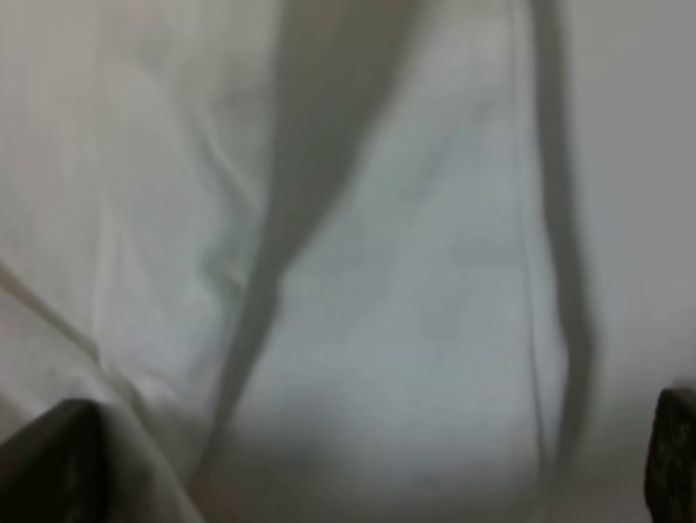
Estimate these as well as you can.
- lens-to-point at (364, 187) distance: 113 millimeters.
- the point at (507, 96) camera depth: 111 millimeters.
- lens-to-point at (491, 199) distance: 113 millimeters.
